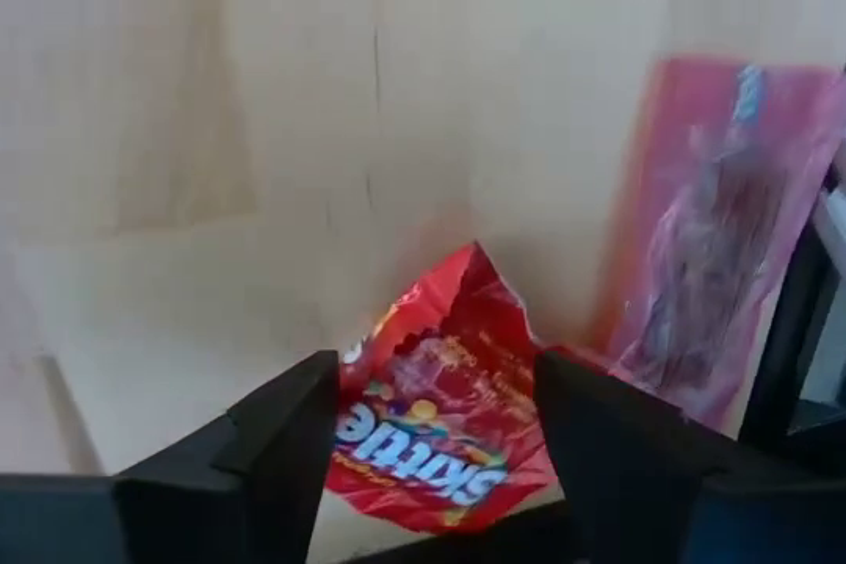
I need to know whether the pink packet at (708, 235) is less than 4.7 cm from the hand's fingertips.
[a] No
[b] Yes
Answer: [a] No
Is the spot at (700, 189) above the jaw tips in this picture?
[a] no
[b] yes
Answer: [b] yes
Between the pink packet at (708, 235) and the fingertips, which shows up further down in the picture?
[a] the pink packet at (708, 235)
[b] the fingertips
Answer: [b] the fingertips
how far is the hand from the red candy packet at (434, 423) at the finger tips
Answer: 1.1 cm
